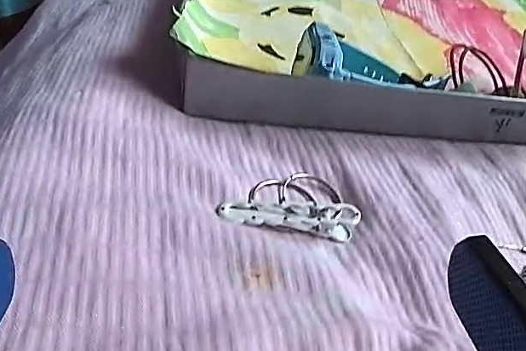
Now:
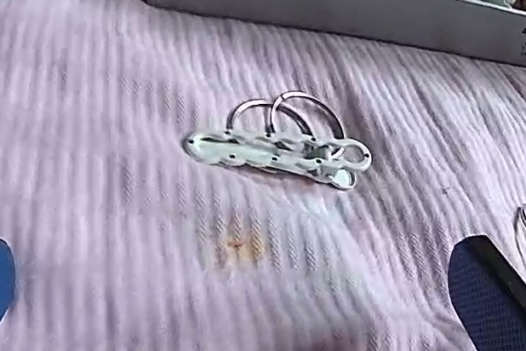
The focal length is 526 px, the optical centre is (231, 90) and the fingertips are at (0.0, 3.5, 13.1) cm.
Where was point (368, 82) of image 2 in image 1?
[360, 164]
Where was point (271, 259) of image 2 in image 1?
[282, 285]
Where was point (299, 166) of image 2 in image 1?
[305, 223]
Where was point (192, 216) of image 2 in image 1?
[224, 256]
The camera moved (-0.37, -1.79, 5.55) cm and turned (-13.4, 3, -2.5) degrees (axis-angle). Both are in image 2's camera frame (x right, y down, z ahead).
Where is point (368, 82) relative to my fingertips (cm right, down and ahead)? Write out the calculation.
Match in image 1: (360, 164)
Lens distortion: small
Without the rotation = (360, 164) rotated by (13.4, -3, 2.5) degrees = (330, 45)
Shift in x = 330 - 368 = -38 px
Pixels from centre = 330 - 231 = 99 px
Depth = (focal length * move right - pixels from centre * move ahead) / shift = (526 * (-0.37) - 99 * 5.55) / (-38) = (-194.62 - 549.45) / (-38) = -744.07 / (-38) = 19.6 cm
Right of the camera = (x - centre x) * depth / focal length = (368 - 231) * 19.6 / 526 = 5.1 cm
Down from the camera = (y - centre y) * depth / focal length = (82 - 90) * 19.6 / 526 = -0.3 cm
From the fingertips = (right, down, depth) - fingertips = (5.1, -0.3, 19.6) - (0.0, 3.5, 13.1) = (5.1, -3.8, 6.5) cm
Between the fingers? no
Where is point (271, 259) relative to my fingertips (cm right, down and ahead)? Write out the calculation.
Match in image 1: (282, 285)
Lens distortion: small
Without the rotation = (282, 285) rotated by (13.4, -3, 2.5) degrees = (247, 155)
Shift in y = 155 - 259 = -104 px
Pixels from centre = 155 - 90 = 65 px
Depth = (focal length * move down - pixels from centre * move ahead) / shift = (526 * (-1.79) - 65 * 5.55) / (-104) = (-941.54 - 360.75) / (-104) = -1302.29 / (-104) = 12.5 cm
Right of the camera: about 1.0 cm
Down from the camera: about 4.2 cm
From the fingertips = (right, down, depth) - fingertips = (1.0, 4.2, 12.5) - (0.0, 3.5, 13.1) = (1.0, 0.7, -0.6) cm
Between the fingers? yes
